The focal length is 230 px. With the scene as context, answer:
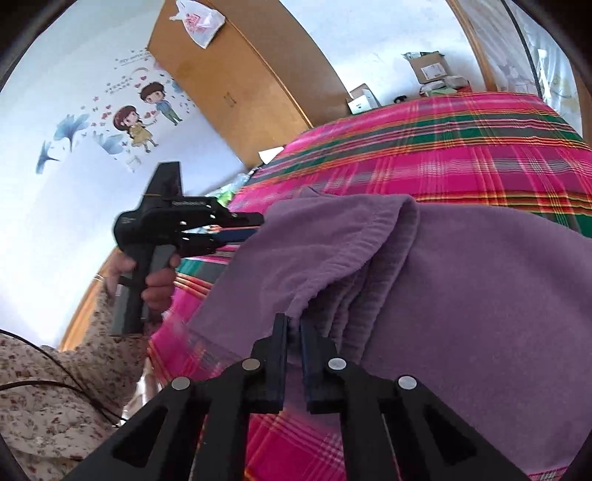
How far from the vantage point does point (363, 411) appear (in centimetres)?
5.4

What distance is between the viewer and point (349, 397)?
6.1 cm

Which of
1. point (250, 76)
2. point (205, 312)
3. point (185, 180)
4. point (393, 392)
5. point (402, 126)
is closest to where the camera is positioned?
point (393, 392)

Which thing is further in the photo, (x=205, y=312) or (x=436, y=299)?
(x=205, y=312)

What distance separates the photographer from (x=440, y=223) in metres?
0.145

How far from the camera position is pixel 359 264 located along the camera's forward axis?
0.467 ft

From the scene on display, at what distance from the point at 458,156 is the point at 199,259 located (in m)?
0.471

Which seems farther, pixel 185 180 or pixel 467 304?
pixel 185 180

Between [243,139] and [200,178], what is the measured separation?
0.432m

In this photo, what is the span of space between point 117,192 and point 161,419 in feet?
5.484

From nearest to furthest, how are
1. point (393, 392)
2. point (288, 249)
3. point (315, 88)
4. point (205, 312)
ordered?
point (393, 392) → point (288, 249) → point (205, 312) → point (315, 88)

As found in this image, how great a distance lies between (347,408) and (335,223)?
0.160 meters

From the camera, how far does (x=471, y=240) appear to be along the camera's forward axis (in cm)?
12.1

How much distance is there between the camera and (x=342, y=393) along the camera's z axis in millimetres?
67

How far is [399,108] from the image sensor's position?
40.3cm

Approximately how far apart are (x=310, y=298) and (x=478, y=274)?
0.361 ft

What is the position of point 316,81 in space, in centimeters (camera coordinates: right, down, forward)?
(13.2, -105.8, 104.9)

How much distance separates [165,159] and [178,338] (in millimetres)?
1534

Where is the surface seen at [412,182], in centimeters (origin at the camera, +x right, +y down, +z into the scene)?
(13.5, -8.7, 22.3)

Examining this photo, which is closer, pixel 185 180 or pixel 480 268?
pixel 480 268

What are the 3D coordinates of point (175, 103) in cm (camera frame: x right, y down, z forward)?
(-90.7, -118.7, 125.1)

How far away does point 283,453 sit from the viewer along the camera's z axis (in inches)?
4.46

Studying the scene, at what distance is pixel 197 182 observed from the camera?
1520 millimetres
